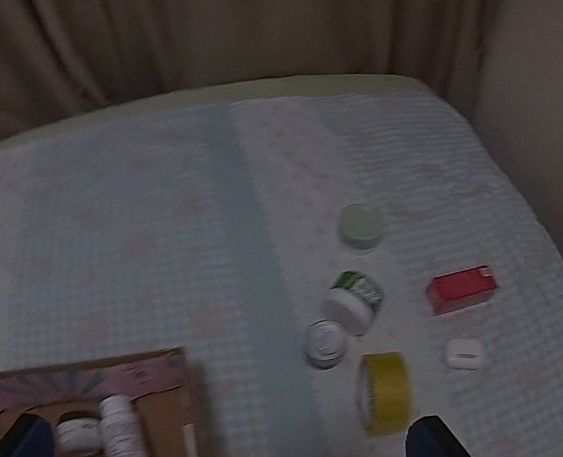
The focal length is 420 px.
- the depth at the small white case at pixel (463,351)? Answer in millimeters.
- I'd estimate 522 mm.
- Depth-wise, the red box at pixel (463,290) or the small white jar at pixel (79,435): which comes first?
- The small white jar is closer to the camera.
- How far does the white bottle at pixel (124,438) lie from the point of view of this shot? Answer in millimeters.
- It's about 397 mm away.
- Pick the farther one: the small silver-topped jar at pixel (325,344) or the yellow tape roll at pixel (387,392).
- The small silver-topped jar lies farther out.
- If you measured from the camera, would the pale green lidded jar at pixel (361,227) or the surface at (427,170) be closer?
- Should be the pale green lidded jar at pixel (361,227).
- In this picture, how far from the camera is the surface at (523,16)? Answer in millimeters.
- It's about 752 mm away.
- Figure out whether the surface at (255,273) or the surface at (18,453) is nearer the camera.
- Closer: the surface at (18,453)
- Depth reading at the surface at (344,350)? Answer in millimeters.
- The depth is 499 mm.
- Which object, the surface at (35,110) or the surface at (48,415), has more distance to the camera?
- The surface at (35,110) is more distant.
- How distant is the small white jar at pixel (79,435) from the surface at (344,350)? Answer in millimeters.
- They're about 336 mm apart.
